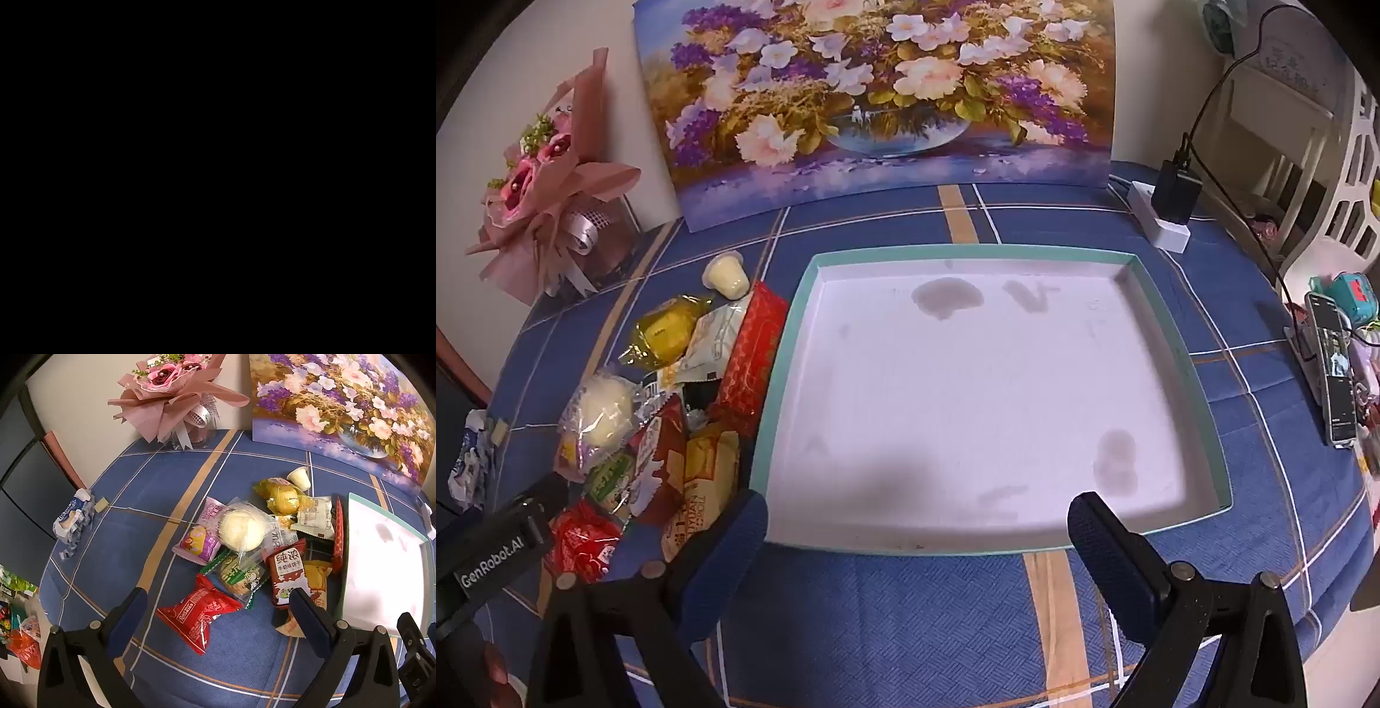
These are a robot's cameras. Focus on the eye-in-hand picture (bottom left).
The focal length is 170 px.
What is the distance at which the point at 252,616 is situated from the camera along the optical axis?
0.196 meters

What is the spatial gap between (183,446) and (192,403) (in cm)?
14.5

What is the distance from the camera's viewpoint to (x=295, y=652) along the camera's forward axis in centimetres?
16.0

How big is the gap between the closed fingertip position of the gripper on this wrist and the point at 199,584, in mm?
76

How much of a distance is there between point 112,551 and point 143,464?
28.4cm

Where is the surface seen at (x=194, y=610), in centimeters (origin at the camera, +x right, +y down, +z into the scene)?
(-2.4, 7.3, 16.4)

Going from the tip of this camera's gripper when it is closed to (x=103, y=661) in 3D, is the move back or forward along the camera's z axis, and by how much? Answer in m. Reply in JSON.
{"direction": "back", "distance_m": 0.091}

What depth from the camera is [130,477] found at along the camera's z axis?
0.396 metres

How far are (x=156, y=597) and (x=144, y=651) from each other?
8.6cm

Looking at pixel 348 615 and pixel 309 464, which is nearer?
pixel 348 615

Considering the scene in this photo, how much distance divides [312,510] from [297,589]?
166 millimetres

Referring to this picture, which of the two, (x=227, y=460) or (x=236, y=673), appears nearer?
(x=236, y=673)

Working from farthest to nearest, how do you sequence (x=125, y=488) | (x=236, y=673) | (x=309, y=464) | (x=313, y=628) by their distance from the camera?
(x=125, y=488) > (x=309, y=464) > (x=236, y=673) > (x=313, y=628)

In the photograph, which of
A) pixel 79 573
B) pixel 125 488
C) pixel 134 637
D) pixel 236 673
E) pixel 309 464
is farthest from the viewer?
pixel 125 488

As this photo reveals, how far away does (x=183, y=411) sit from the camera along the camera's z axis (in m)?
0.253

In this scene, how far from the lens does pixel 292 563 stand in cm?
17.8

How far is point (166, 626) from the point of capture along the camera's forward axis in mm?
203

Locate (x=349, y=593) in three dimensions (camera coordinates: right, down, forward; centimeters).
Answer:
(19.3, 7.7, 17.8)

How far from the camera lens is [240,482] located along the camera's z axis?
1.037 ft

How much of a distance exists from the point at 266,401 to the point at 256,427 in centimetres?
8.3

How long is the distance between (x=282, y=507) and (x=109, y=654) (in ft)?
0.798

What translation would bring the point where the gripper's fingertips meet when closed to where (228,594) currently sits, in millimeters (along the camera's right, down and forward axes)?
(15, 36, 83)

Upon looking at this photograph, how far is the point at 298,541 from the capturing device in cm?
19.5

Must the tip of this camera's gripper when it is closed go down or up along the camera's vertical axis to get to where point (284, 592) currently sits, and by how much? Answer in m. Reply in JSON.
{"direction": "down", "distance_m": 0.021}

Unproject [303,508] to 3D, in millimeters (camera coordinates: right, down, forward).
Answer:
(129, -48, 223)

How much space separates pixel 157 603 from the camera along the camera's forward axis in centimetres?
22.0

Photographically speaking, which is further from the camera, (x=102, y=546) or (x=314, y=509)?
(x=102, y=546)
